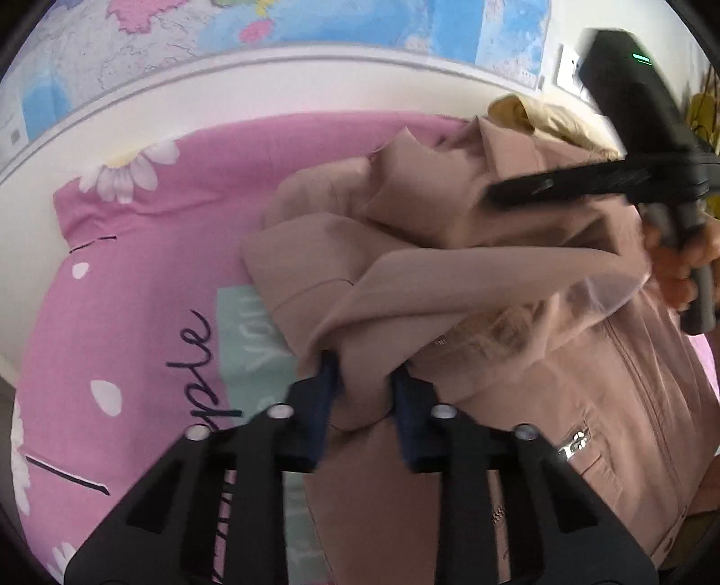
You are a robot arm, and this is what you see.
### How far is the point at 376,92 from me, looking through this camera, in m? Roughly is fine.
approximately 0.27 meters

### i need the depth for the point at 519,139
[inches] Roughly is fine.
approximately 9 inches

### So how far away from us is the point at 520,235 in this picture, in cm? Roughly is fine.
approximately 12 centimeters

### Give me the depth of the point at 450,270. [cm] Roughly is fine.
approximately 11 centimeters

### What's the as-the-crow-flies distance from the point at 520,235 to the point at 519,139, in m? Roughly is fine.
approximately 0.21 meters

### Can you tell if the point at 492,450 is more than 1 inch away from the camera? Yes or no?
yes

